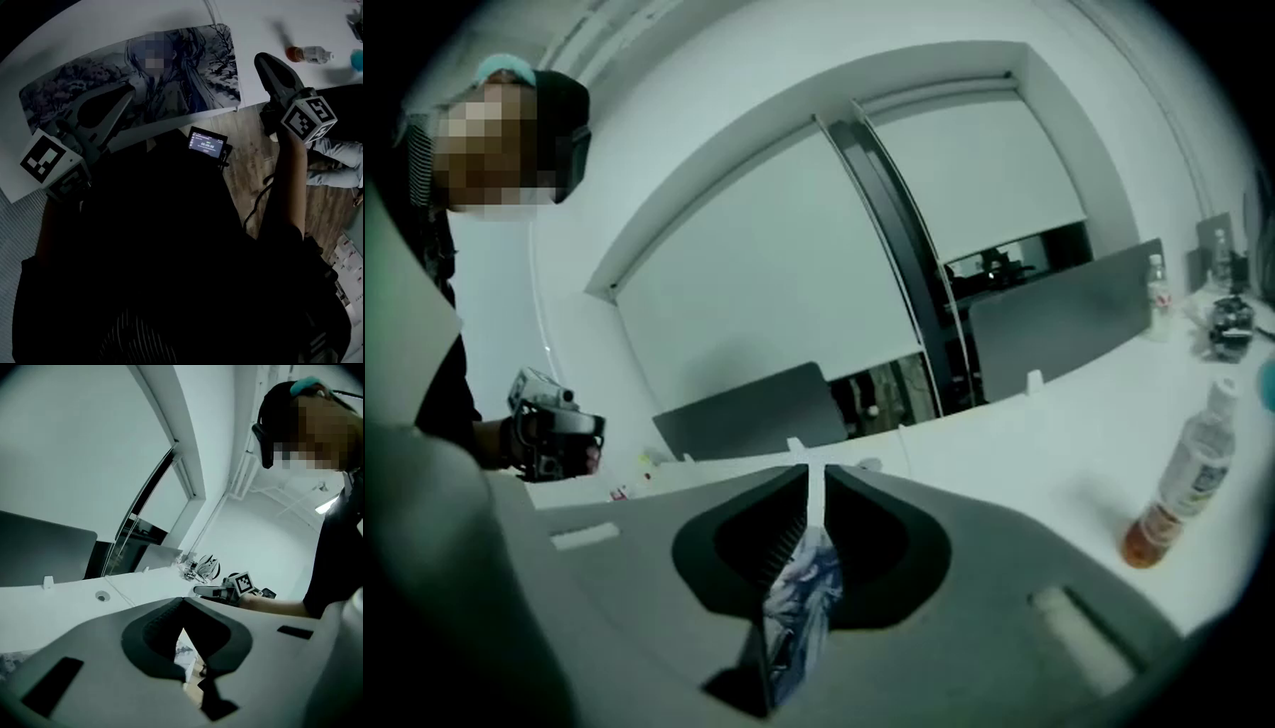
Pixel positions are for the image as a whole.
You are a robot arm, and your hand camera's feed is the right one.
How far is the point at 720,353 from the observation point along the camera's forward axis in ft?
2.589

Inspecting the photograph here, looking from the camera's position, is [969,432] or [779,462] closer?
[969,432]

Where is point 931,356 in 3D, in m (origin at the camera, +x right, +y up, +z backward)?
(0.362, 0.009, -0.628)

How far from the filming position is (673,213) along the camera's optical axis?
2.234 feet

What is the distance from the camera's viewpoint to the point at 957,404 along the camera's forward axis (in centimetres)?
66.1

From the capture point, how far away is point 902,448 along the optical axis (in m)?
0.446

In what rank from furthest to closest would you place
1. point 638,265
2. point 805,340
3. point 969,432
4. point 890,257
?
1. point 638,265
2. point 805,340
3. point 890,257
4. point 969,432

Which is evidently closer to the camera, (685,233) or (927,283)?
(927,283)

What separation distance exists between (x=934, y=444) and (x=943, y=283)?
0.462 metres

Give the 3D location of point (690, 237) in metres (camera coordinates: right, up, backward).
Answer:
(-0.479, 0.464, -0.695)

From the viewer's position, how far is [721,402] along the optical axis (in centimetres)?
62.0

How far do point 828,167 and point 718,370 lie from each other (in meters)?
0.811

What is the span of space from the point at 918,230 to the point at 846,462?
70.2 cm

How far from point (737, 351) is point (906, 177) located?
2.694ft

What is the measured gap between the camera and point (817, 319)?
663 millimetres

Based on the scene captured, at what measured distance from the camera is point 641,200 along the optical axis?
54.4cm

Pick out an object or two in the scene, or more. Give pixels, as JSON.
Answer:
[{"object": "mat", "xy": [800, 605]}]

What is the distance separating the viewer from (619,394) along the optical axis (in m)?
0.842
